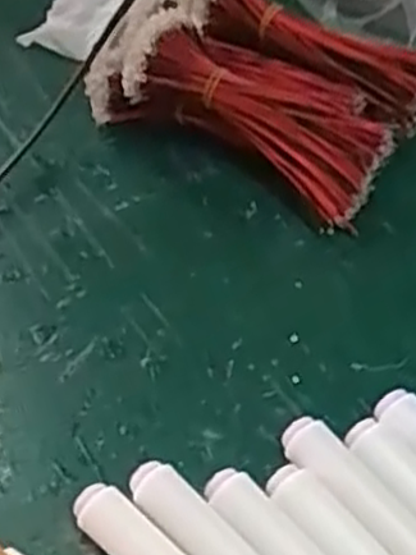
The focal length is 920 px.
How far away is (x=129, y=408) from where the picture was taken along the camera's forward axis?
0.382 meters

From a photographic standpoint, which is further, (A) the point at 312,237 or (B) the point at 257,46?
(B) the point at 257,46

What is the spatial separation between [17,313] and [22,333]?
1.2 cm

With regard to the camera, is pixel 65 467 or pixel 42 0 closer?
pixel 65 467

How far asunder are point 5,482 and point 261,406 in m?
0.111

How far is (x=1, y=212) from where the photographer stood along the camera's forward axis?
475 mm

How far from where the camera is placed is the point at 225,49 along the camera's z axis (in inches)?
19.50

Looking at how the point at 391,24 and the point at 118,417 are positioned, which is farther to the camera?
the point at 391,24

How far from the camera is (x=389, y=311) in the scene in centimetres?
41.9

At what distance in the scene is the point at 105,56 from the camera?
498 mm

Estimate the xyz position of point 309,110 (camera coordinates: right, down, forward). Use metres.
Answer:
(0.048, -0.080, 0.457)

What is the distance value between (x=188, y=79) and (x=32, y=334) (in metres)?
0.156

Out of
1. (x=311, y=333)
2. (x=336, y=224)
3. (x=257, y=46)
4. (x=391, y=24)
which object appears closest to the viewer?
(x=311, y=333)

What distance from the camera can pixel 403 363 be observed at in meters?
0.399

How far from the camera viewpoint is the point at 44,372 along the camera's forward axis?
1.307ft

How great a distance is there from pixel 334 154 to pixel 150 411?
0.163m

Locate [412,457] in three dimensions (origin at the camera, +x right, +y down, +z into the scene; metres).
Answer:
(0.078, 0.069, 0.349)

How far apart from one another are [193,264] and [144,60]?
0.352ft

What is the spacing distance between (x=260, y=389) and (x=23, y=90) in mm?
265

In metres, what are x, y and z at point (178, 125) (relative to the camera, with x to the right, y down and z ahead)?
(-0.016, -0.081, 0.508)

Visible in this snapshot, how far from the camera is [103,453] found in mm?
368

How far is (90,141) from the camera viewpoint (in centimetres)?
51.2

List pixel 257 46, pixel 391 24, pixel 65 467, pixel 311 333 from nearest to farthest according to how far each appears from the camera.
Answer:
pixel 65 467, pixel 311 333, pixel 257 46, pixel 391 24
